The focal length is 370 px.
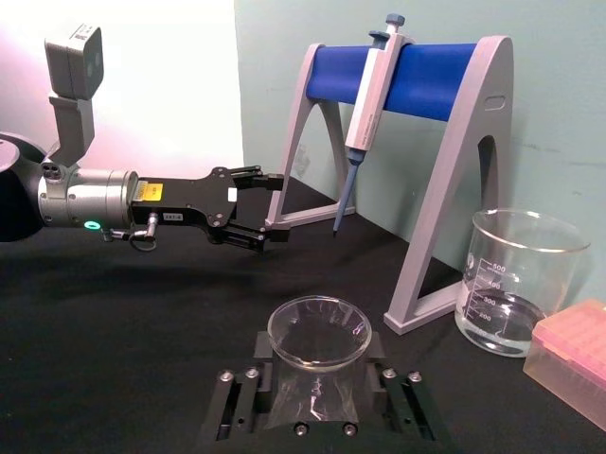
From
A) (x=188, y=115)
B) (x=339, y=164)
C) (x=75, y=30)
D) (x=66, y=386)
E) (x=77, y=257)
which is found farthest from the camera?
(x=188, y=115)

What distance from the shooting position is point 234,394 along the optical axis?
0.439 feet

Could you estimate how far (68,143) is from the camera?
0.293m

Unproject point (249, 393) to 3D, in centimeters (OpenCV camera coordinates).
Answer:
(-1.8, 5.8, 12.9)

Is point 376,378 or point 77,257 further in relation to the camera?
point 77,257

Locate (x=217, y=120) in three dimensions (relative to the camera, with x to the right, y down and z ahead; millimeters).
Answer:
(-233, -299, 1042)

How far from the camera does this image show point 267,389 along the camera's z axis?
0.134m

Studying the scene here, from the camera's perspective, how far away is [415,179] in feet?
1.744

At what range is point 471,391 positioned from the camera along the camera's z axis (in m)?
0.311

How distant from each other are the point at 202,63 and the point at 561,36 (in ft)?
2.765

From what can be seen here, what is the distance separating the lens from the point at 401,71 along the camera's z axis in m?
0.381

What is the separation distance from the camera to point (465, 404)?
29.8 centimetres

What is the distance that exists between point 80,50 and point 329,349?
241mm

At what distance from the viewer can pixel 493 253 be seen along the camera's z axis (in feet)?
1.053

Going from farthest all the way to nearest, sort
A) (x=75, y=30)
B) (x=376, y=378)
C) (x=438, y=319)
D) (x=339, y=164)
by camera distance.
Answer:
(x=339, y=164), (x=438, y=319), (x=75, y=30), (x=376, y=378)

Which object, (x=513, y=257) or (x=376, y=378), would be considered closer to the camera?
(x=376, y=378)

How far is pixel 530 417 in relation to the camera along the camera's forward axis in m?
0.288

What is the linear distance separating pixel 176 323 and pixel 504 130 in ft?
1.209

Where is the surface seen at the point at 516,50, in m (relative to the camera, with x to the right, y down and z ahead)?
(0.218, -0.178, 0.372)

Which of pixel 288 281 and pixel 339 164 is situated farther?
pixel 339 164

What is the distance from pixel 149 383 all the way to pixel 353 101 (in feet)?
1.196

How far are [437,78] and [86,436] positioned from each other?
1.357 feet

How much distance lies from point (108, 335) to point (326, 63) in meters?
0.414
